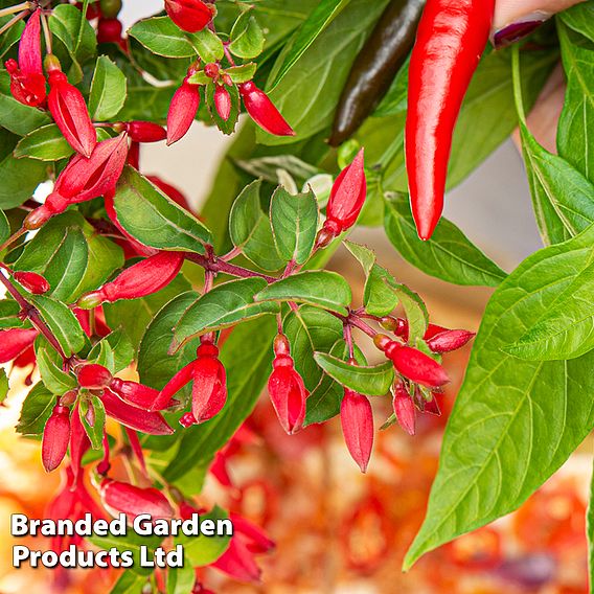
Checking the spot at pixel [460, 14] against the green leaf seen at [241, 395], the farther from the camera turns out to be the green leaf seen at [241, 395].
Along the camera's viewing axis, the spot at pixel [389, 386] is 0.245 meters out.
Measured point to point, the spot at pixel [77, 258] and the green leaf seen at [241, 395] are 0.088 meters apart.
